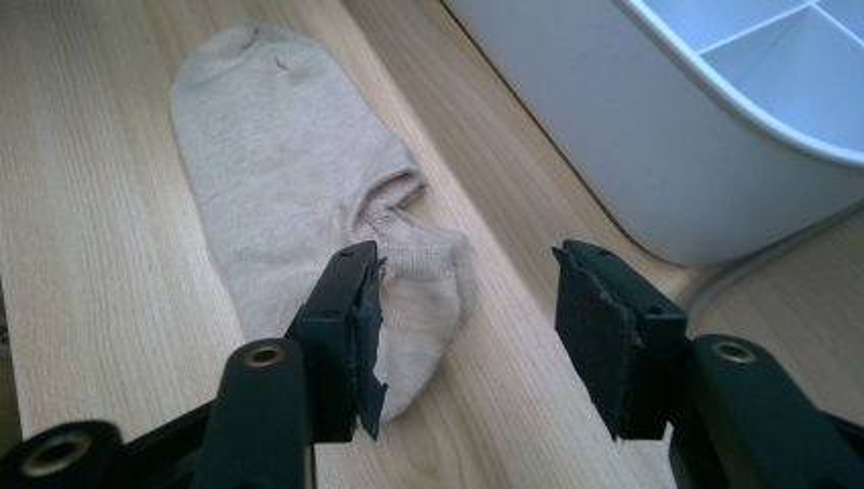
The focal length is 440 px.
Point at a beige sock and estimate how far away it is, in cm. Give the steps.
Location: (304, 174)
Edges: (225, 278), (411, 156)
Size in the image = √((411 − 225)² + (278 − 156)²) = 222 px
Physical size ≈ 8.6 cm
Distance = focal length × physical size ÷ size in the image = 440 × 8.6 ÷ 222 = 17.0 cm
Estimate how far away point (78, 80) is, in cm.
20.7
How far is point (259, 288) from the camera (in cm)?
16.5
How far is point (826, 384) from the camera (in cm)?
15.3
